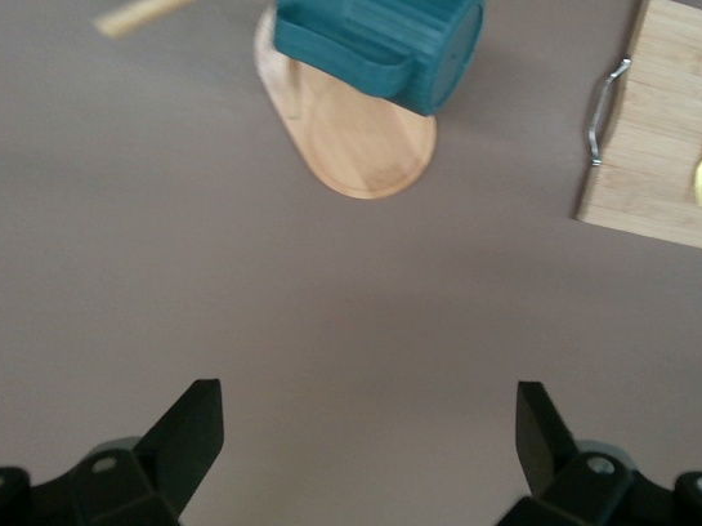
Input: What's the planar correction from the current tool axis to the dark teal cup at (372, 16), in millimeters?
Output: 4 millimetres left / 157 millimetres up
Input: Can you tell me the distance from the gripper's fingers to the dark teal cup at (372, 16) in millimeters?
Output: ~187 millimetres
